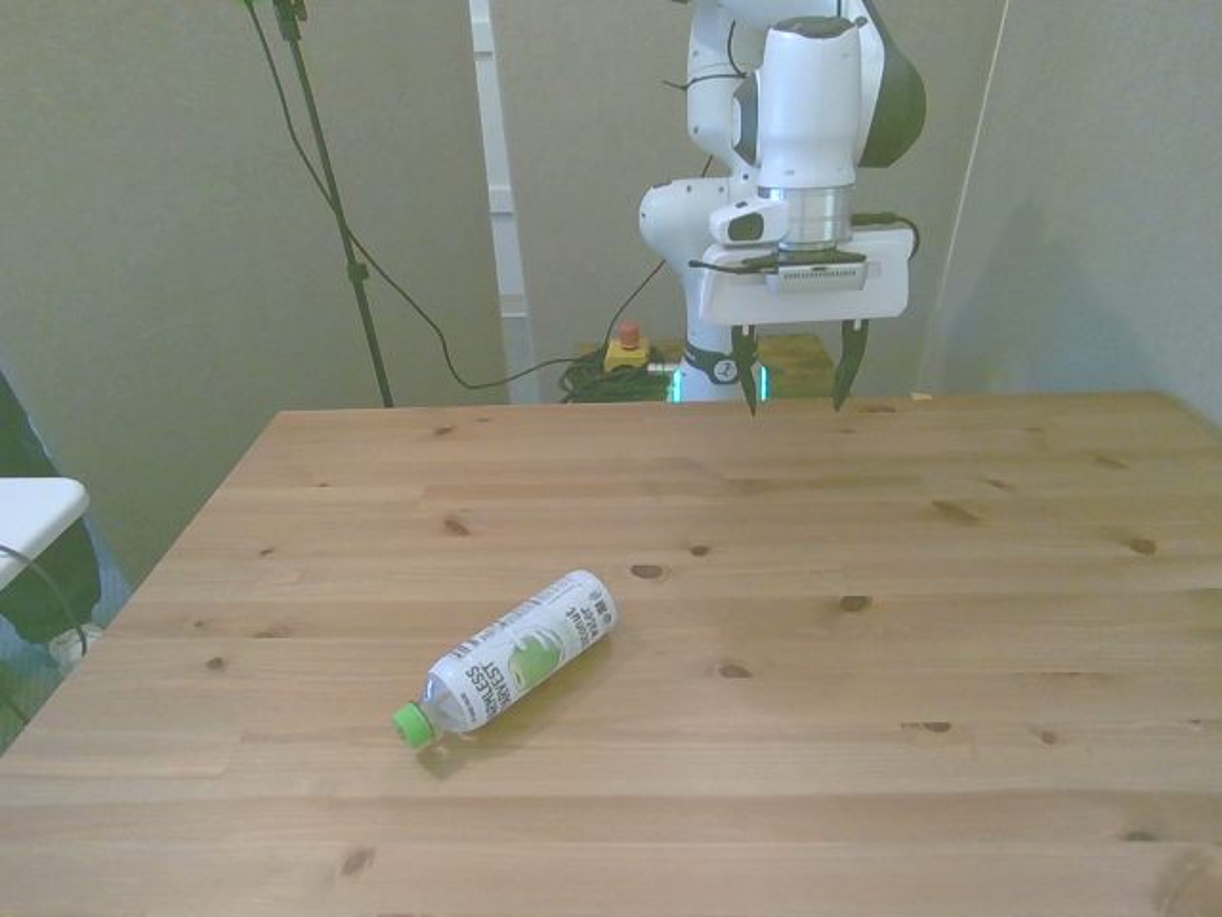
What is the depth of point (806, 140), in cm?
61.8
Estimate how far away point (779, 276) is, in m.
0.692
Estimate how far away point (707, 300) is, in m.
0.698
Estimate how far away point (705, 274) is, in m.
0.686
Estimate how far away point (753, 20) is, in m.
0.814
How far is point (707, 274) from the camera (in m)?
0.685
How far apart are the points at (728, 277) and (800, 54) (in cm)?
18.8
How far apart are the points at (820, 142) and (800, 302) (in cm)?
14.3
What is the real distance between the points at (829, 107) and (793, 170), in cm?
5.4
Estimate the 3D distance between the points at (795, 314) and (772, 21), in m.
0.355
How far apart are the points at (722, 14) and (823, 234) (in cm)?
35.8
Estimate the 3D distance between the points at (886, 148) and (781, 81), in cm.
15.3
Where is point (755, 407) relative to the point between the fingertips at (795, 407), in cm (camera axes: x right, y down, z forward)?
-4.3, 0.1, -1.0
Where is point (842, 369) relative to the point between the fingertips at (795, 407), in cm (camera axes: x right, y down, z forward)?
4.0, -3.6, -3.0
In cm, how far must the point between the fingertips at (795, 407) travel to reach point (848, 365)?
6.8
